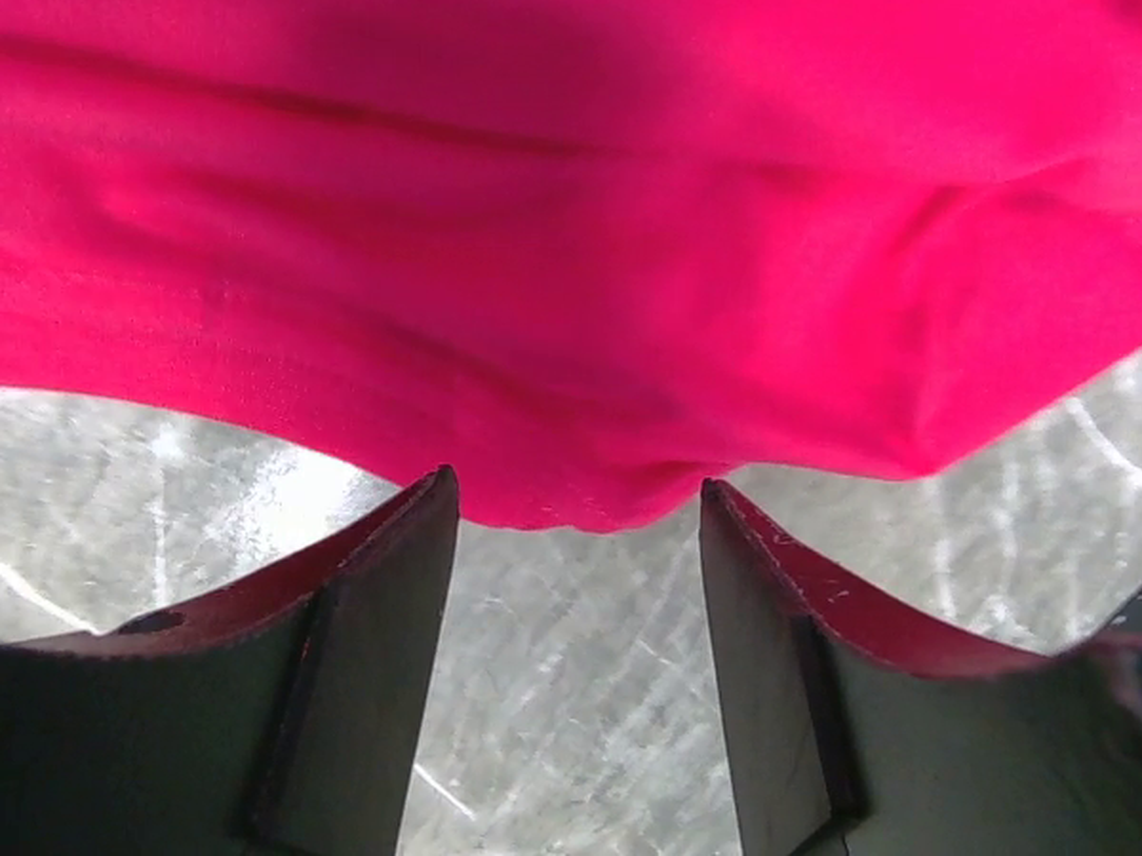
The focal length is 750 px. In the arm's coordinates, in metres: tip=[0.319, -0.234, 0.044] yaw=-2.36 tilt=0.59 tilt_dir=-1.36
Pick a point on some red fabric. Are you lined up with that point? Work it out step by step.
Red fabric: pixel (590, 227)
Spot straight below the gripper: (541, 437)
Gap right in the image: about 0.011 m
Gap up in the image: about 0.048 m
Image right, in the arm's axes = (cos(yaw), sin(yaw)) = (cos(-2.36), sin(-2.36)) = (-0.710, -0.704)
Image up, in the arm's axes = (-sin(yaw), cos(yaw)) = (0.704, -0.710)
Move = gap right * image right + gap up * image up = 0.011 * (-0.710, -0.704) + 0.048 * (0.704, -0.710) = (0.026, -0.042) m
Goal = tip + move = (0.319, -0.234) + (0.026, -0.042) = (0.345, -0.276) m
Distance to move = sqrt(0.026^2 + (-0.042)^2) = 0.049 m
Lined up (within 0.02 m)? 0.049 >= 0.02, so no
